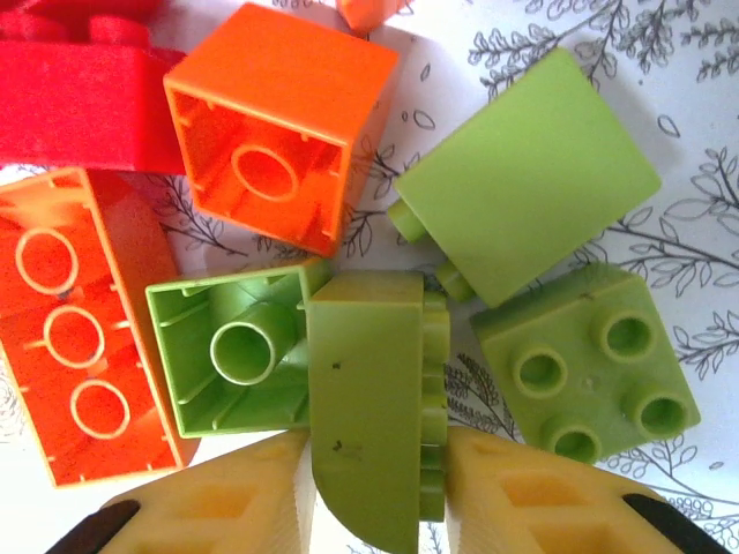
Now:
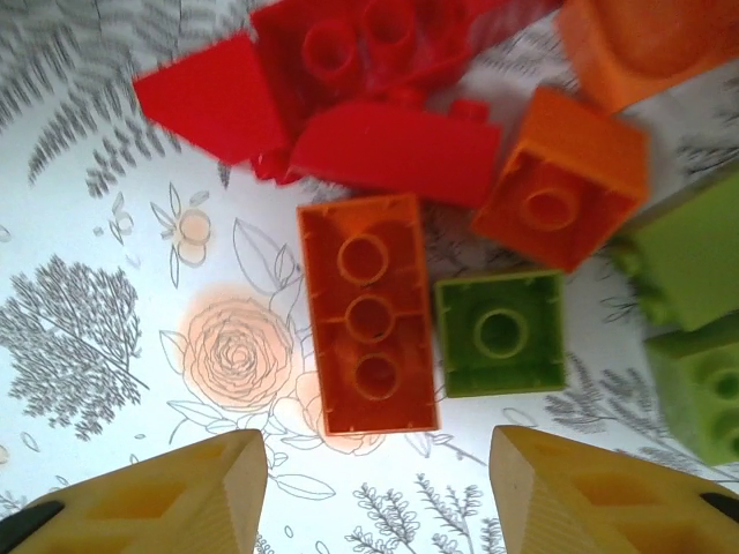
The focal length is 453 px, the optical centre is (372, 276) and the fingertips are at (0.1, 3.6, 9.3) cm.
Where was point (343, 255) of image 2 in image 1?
[23, 258]
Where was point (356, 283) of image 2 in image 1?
[48, 293]
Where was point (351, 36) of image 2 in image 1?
out of view
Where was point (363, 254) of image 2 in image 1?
[46, 254]
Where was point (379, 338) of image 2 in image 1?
[91, 361]
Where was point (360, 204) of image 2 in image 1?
[25, 187]
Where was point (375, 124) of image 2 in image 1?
out of view
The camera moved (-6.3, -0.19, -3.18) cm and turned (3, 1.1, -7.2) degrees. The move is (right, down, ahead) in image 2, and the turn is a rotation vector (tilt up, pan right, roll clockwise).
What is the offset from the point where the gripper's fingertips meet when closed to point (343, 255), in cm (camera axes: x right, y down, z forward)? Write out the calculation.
In image 1: (23, 258)
Lens distortion: small
Without the rotation = (23, 258) rotated by (-3, -1.1, 7.2) degrees = (14, 237)
Shift in x = 14 - 343 = -329 px
Pixels from centre = 14 - 372 = -358 px
Depth = (focal length * move right - pixels from centre * move ahead) / shift = (453 * (-6.3) - (-358) * (-3.18)) / (-329) = (-2853.9 - 1138.44) / (-329) = -3992.34 / (-329) = 12.1 cm
Right of the camera = (x - centre x) * depth / focal length = (343 - 372) * 12.1 / 453 = -0.8 cm
Down from the camera = (y - centre y) * depth / focal length = (255 - 276) * 12.1 / 453 = -0.6 cm
Offset = (right, down, depth) - fingertips = (-0.8, -0.6, 12.1) - (0.1, 3.6, 9.3) = (-0.9, -4.2, 2.8) cm
Would closing now pinch that exact spot? no
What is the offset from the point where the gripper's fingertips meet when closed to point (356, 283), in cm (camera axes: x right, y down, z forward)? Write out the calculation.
In image 1: (48, 293)
Lens distortion: small
Without the rotation = (48, 293) rotated by (-3, -1.1, 7.2) degrees = (33, 275)
Shift in x = 33 - 356 = -323 px
Pixels from centre = 33 - 372 = -339 px
Depth = (focal length * move right - pixels from centre * move ahead) / shift = (453 * (-6.3) - (-339) * (-3.18)) / (-323) = (-2853.9 - 1078.02) / (-323) = -3931.92 / (-323) = 12.2 cm
Right of the camera = (x - centre x) * depth / focal length = (356 - 372) * 12.2 / 453 = -0.4 cm
Down from the camera = (y - centre y) * depth / focal length = (283 - 276) * 12.2 / 453 = 0.2 cm
Offset = (right, down, depth) - fingertips = (-0.4, 0.2, 12.2) - (0.1, 3.6, 9.3) = (-0.5, -3.4, 2.9) cm
Would closing now pinch that exact spot? no
